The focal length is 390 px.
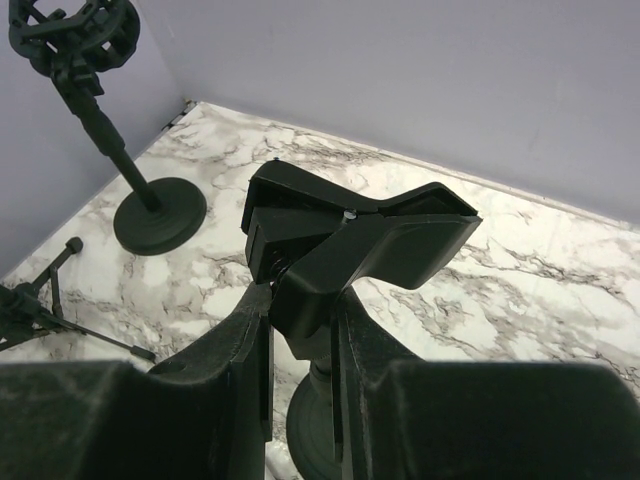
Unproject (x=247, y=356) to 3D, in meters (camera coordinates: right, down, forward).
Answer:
(-0.016, 0.024, 0.084)

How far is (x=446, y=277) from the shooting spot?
37.6cm

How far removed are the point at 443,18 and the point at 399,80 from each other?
79 millimetres

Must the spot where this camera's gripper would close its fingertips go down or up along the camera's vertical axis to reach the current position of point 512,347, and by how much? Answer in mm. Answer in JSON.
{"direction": "down", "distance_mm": 70}

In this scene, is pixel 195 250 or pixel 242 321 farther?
pixel 195 250

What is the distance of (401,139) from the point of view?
0.472 meters

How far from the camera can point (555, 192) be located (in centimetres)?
41.2

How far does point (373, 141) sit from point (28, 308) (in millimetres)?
404

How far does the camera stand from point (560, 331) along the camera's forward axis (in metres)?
0.333

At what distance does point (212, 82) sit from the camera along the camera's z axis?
0.574 m

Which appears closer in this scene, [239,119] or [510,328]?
[510,328]

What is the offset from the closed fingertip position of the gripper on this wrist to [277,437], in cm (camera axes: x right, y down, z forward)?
(-3.0, 13.8, 16.6)

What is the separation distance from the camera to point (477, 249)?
39.0cm

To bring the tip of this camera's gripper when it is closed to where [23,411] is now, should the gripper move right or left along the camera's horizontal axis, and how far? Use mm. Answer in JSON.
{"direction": "left", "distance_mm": 18}

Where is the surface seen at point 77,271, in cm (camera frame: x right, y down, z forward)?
(-27.8, 3.3, 44.2)

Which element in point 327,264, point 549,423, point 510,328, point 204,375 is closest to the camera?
point 549,423

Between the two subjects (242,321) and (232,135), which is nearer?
(242,321)

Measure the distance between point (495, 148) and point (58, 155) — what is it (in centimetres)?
52.9

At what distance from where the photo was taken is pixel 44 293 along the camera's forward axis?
0.430 metres

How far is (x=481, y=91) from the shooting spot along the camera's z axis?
14.67 inches

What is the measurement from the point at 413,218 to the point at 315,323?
4.3 cm

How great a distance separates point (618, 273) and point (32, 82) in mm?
649

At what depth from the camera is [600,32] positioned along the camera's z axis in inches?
11.38

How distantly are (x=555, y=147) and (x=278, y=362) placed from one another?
1.087 feet

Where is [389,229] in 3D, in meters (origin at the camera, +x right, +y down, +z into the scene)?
(0.019, -0.004, 0.113)

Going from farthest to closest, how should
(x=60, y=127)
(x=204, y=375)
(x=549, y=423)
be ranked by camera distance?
1. (x=60, y=127)
2. (x=204, y=375)
3. (x=549, y=423)

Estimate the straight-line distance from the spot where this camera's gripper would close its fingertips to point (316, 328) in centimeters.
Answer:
4.0
